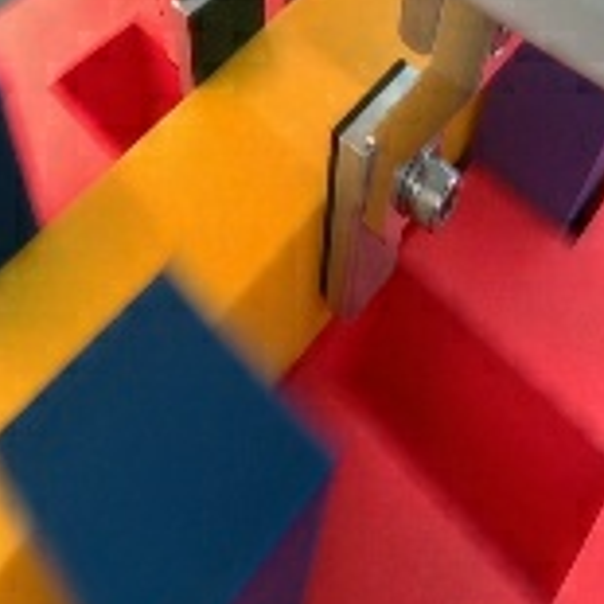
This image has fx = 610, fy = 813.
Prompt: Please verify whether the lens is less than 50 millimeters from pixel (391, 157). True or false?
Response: False

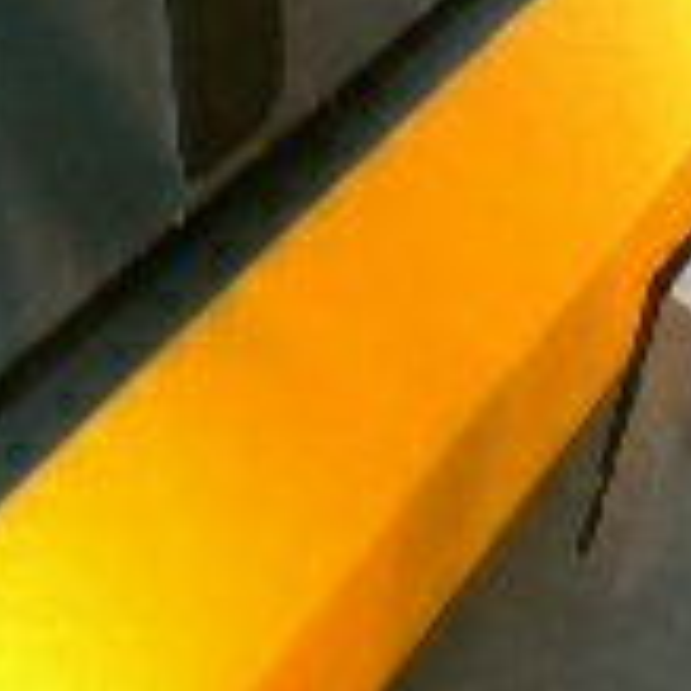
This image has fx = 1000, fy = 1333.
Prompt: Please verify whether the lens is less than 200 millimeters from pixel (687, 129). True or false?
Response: True

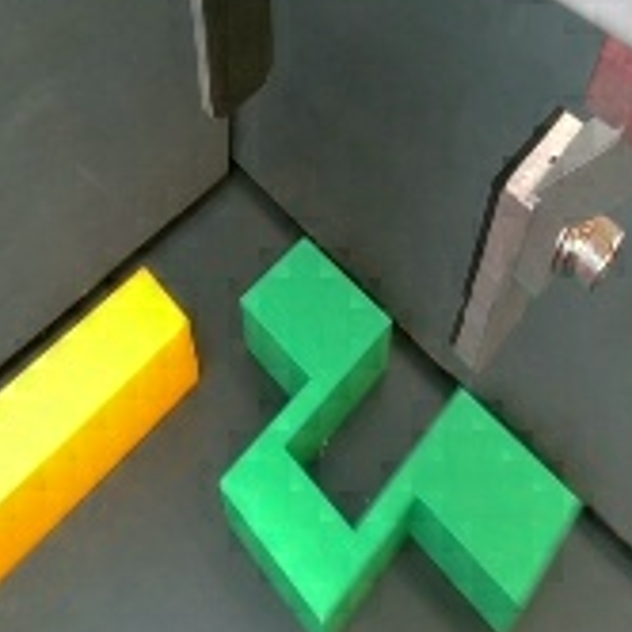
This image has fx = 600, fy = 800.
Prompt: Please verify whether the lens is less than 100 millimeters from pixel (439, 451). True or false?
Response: False

